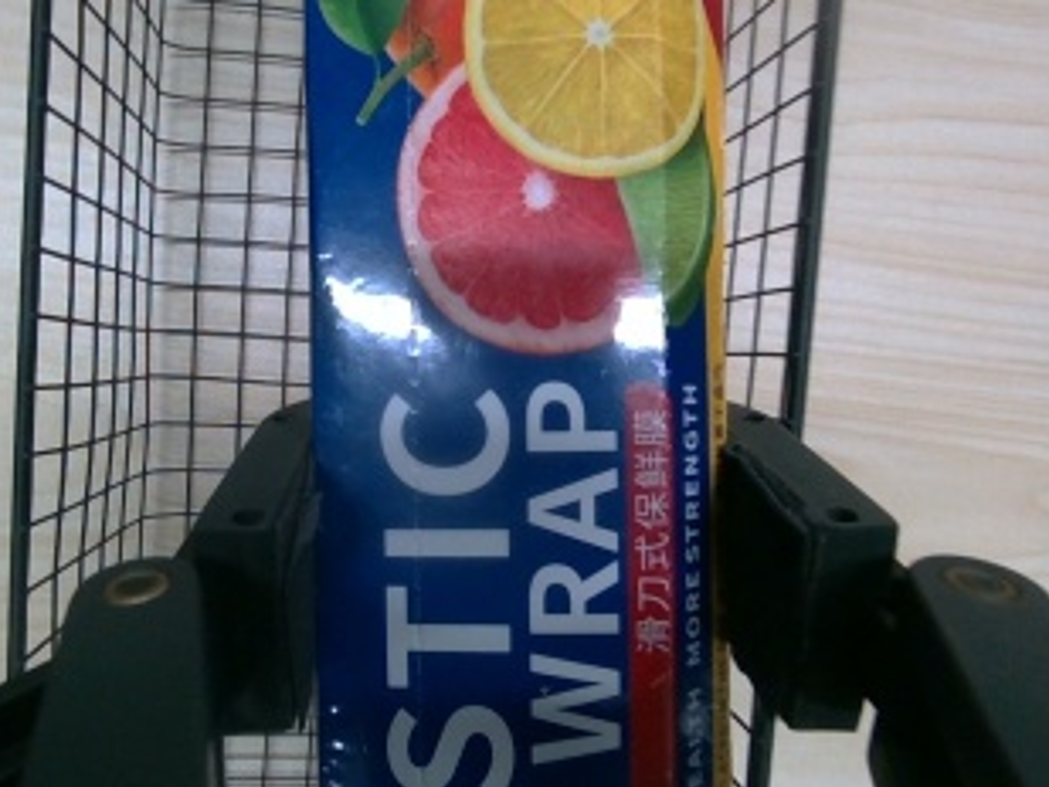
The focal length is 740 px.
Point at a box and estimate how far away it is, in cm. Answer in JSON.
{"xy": [514, 117], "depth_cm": 8.2}
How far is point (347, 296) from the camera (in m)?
0.083
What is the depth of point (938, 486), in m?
0.236
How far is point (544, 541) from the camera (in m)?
0.081
